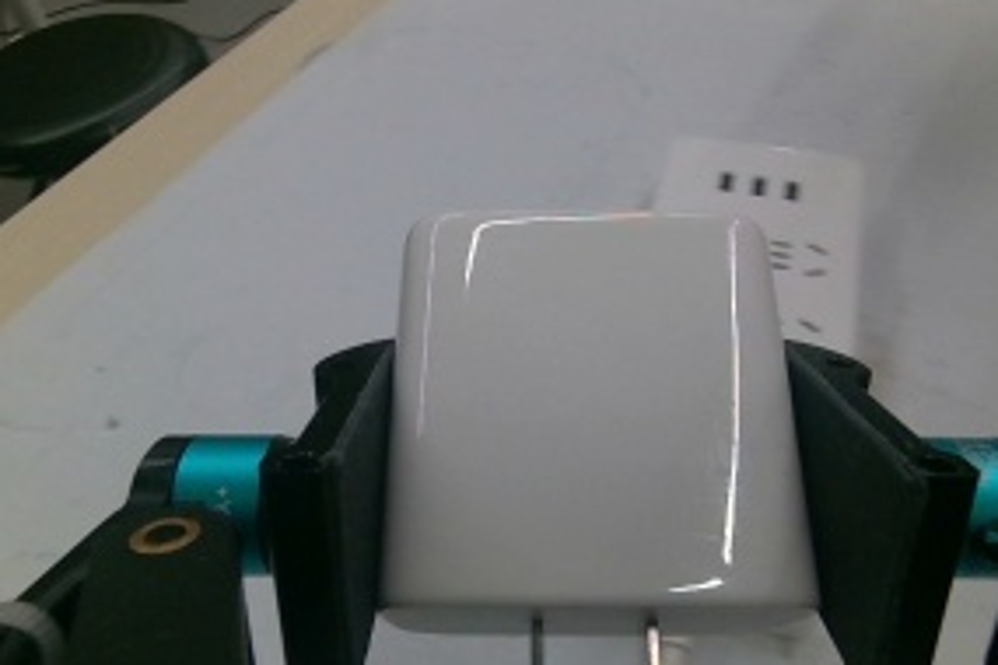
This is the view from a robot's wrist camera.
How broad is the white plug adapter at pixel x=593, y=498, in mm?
49 millimeters
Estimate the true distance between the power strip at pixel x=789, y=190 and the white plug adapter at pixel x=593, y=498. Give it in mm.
285 millimeters
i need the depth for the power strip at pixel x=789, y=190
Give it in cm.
33.2 centimeters
